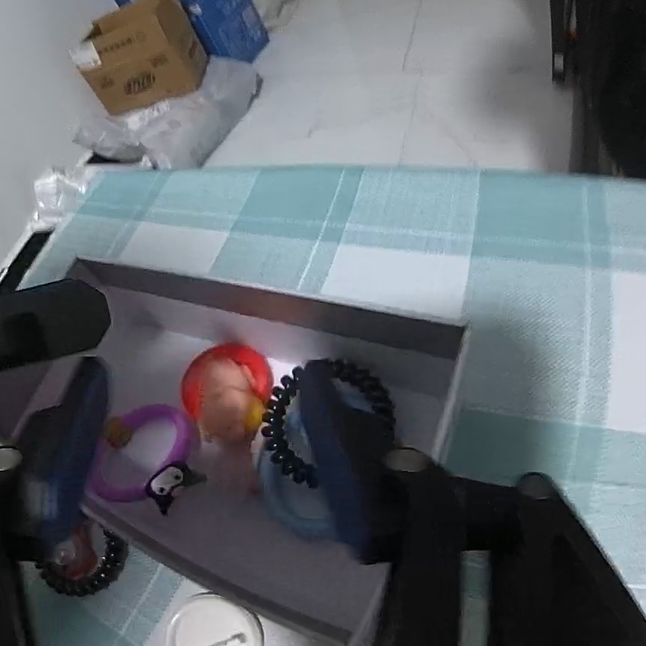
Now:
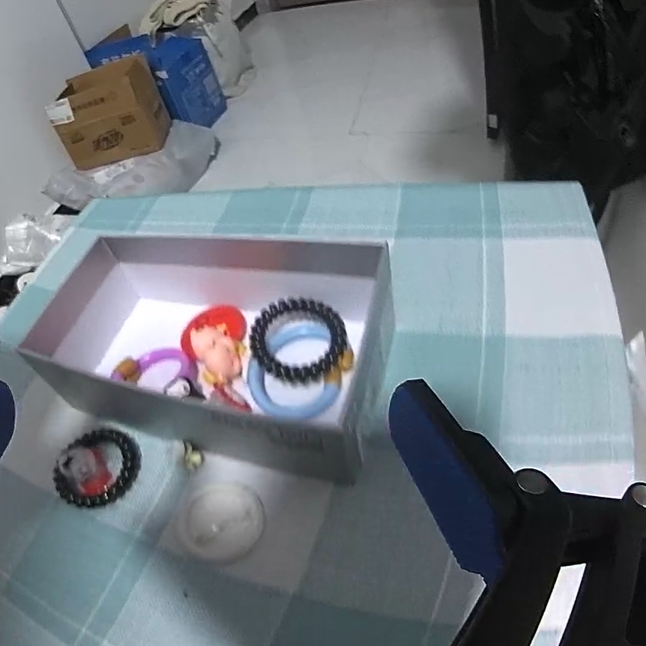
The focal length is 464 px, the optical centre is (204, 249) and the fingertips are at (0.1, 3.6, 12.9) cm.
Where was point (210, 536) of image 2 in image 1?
out of view
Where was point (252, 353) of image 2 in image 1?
[265, 442]
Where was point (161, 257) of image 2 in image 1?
[153, 283]
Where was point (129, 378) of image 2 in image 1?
[116, 444]
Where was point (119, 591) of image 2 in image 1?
out of view
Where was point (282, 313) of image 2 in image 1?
[311, 384]
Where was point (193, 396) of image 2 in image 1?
[187, 490]
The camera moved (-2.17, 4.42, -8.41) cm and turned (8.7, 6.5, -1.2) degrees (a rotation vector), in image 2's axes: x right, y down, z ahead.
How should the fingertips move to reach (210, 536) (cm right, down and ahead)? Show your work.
Same point in image 1: out of view, so can't triangulate
Depth by eye ≈ 18.9 cm
Right of the camera ≈ 0.3 cm
Down from the camera ≈ 13.6 cm
Offset = (right, down, depth) − fingertips = (0.3, 13.6, 18.9) − (0.1, 3.6, 12.9) = (0.2, 10.0, 6.0) cm
Between the fingers? no
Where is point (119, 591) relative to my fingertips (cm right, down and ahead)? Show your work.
Same point in image 1: out of view, so can't triangulate
Depth by eye ≈ 17.7 cm
Right of the camera ≈ -4.1 cm
Down from the camera ≈ 16.6 cm
Offset = (right, down, depth) − fingertips = (-4.1, 16.6, 17.7) − (0.1, 3.6, 12.9) = (-4.2, 13.0, 4.8) cm
Between the fingers? no
